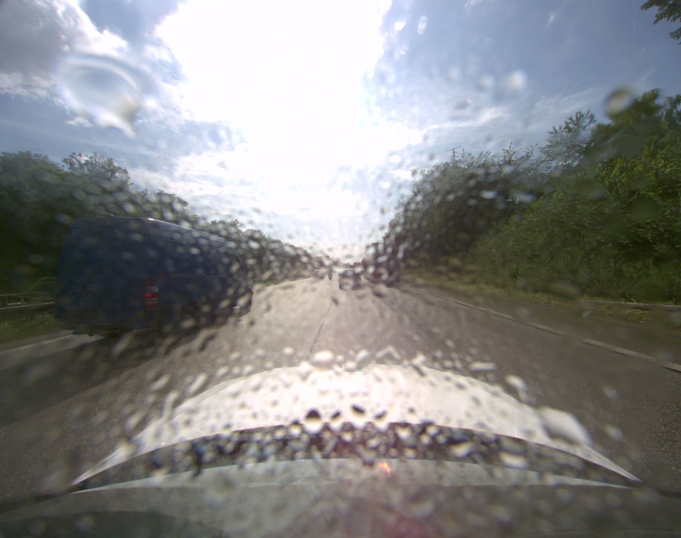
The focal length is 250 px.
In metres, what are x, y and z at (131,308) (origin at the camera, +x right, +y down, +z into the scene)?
(-3.75, 0.71, 4.47)

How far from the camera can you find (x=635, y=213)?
430 inches

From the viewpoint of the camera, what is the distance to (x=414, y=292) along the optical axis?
16.0 m

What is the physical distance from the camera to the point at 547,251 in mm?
14427

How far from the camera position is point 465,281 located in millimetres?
23933

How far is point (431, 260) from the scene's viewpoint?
136 feet

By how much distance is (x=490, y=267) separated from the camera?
67.5ft

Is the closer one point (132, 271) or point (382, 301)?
point (132, 271)

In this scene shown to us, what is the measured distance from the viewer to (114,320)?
4.27 m

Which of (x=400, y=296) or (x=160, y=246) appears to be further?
(x=400, y=296)

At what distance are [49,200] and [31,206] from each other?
2.49 metres

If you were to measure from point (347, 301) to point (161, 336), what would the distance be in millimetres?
7525

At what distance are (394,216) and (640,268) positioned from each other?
5022cm

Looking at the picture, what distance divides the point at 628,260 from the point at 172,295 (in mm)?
15958

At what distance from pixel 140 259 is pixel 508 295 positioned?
14.6 meters

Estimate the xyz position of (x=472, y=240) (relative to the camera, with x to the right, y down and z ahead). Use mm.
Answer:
(16809, -3541, 33594)

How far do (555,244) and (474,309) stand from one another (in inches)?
367

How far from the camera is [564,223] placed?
532 inches

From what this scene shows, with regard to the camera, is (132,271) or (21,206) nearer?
(132,271)

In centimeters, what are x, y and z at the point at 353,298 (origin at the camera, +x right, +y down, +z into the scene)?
(42, 160, 1342)

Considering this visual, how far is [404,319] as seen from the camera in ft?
24.8

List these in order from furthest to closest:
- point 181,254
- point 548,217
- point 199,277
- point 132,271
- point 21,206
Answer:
1. point 21,206
2. point 548,217
3. point 199,277
4. point 181,254
5. point 132,271

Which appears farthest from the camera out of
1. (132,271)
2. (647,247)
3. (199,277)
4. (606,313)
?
(647,247)
